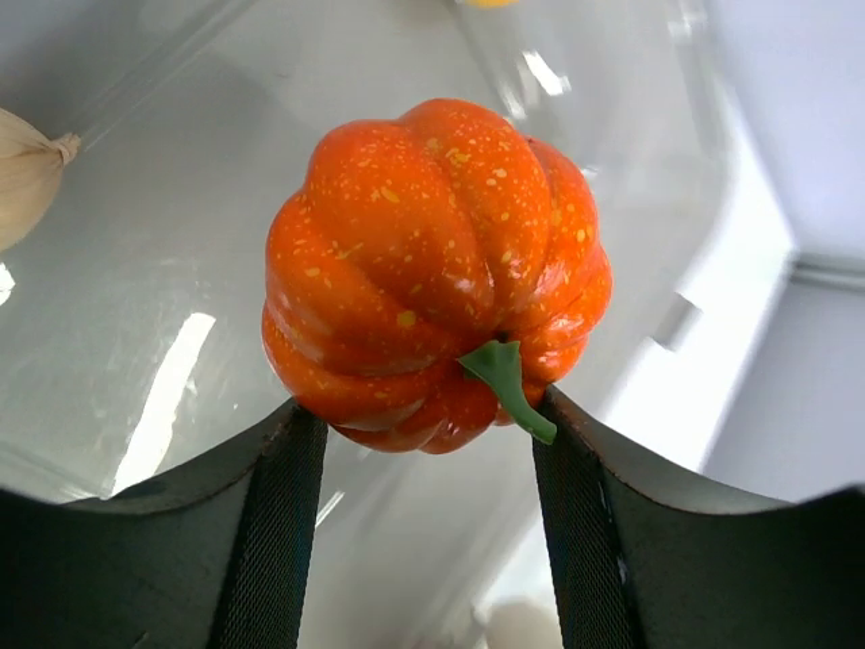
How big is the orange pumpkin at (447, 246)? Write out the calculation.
Physical span ≈ 7.7 cm
Opposite edges: (362, 442), (503, 119)
Apparent span = √((503 - 362)² + (442 - 119)²) = 352 px
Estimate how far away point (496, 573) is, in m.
0.401
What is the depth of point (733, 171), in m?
0.502
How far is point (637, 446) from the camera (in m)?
0.096
